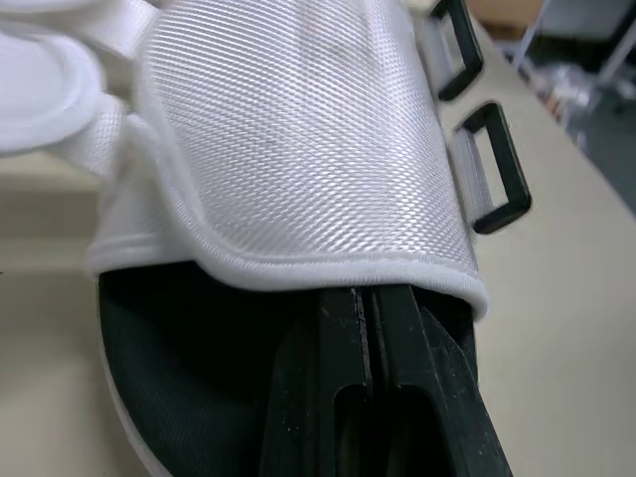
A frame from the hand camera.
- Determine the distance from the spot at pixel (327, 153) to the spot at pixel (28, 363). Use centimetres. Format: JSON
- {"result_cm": 9.8}
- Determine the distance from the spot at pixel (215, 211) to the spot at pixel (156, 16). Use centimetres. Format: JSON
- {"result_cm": 6.1}
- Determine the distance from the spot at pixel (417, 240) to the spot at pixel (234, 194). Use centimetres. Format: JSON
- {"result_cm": 4.0}
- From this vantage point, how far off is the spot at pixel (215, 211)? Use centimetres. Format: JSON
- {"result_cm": 8.5}
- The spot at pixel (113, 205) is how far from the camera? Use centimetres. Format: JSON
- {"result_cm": 10.0}
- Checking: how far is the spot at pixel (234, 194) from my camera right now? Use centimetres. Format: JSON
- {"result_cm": 8.4}
